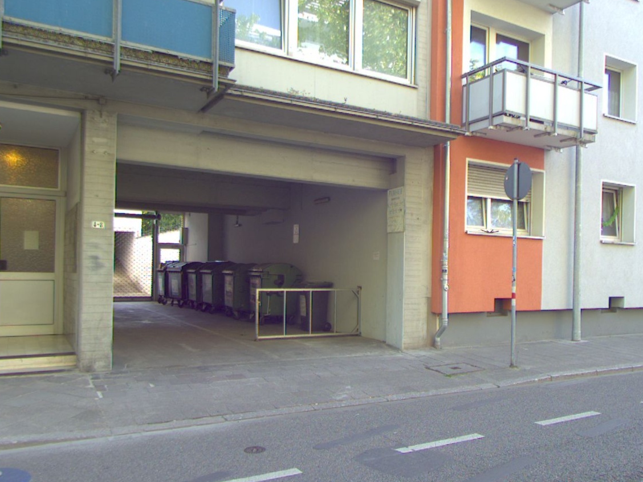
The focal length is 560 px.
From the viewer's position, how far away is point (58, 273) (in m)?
9.60

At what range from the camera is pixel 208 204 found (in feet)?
53.4

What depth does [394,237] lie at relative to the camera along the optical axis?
33.2 ft

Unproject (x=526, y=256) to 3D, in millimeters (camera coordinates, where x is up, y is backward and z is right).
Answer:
(-310, -11290, 4199)

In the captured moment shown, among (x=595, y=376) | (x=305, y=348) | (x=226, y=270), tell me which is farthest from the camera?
(x=226, y=270)

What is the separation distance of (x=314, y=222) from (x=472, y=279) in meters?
4.22

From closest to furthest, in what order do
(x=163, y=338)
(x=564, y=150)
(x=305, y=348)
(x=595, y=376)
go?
(x=595, y=376), (x=305, y=348), (x=163, y=338), (x=564, y=150)

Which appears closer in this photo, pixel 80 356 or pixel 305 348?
pixel 80 356

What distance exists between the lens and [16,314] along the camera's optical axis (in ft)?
30.8

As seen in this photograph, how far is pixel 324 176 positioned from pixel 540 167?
15.7 ft

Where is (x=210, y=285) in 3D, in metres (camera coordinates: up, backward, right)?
(-1.24, -16.12, -3.16)

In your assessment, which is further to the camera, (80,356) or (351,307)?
(351,307)

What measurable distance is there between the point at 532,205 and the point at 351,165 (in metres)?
4.14

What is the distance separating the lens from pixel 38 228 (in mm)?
9518

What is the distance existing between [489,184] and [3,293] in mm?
8965

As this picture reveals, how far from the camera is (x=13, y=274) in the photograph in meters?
9.36

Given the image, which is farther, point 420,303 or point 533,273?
point 533,273

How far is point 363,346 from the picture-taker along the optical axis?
9726mm

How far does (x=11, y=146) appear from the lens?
371 inches

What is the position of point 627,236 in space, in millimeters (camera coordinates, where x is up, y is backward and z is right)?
(106, -12982, 7237)

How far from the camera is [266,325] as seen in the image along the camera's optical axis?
40.1ft

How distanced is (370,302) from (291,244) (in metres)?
3.83

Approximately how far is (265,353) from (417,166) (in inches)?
167
